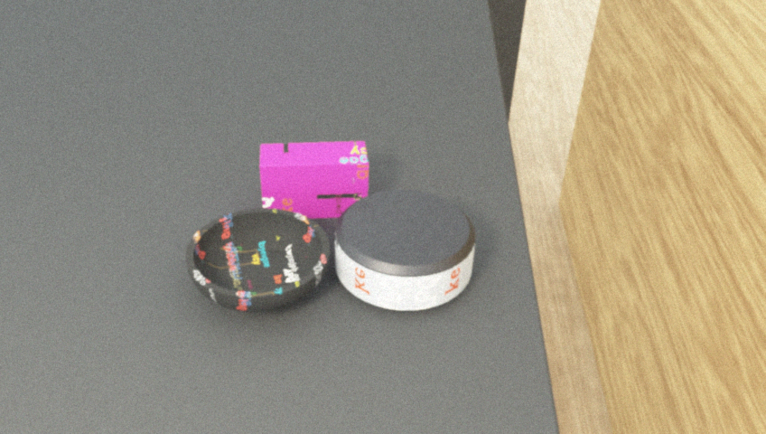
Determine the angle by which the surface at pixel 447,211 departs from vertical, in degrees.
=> approx. 90°
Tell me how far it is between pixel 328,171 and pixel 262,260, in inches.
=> approx. 2.9 in
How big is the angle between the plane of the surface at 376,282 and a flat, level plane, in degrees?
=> approx. 90°
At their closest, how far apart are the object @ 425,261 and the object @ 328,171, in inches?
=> approx. 0.7 in
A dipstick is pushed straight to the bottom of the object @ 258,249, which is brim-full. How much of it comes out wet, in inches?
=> approx. 0.8 in
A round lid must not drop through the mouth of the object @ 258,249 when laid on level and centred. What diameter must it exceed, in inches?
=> approx. 3.0 in
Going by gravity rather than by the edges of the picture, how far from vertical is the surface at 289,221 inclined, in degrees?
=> approx. 7°
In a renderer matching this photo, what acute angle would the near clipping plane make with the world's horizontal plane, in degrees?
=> approx. 54°
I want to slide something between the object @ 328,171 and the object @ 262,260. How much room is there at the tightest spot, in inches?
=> approx. 0.9 in
